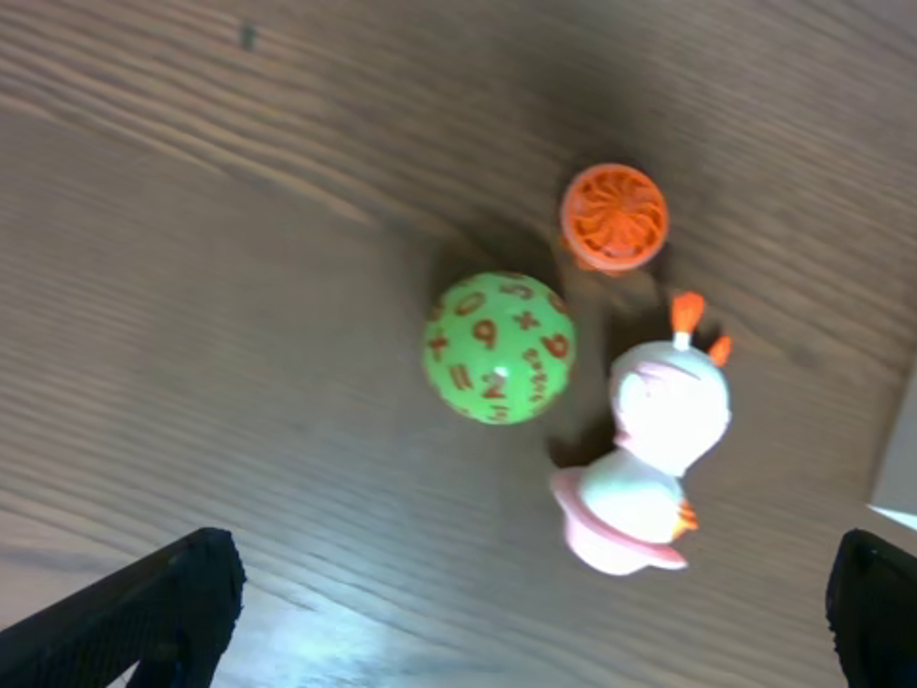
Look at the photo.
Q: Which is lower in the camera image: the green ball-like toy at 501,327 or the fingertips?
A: The fingertips
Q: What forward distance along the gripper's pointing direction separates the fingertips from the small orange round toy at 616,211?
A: 0.225 m
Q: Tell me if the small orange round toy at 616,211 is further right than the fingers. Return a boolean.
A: True
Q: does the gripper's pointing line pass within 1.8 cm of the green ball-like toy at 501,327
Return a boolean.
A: False
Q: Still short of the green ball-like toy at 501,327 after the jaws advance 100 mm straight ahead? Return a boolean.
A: True
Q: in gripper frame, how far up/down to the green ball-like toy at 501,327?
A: Down 0.028 m
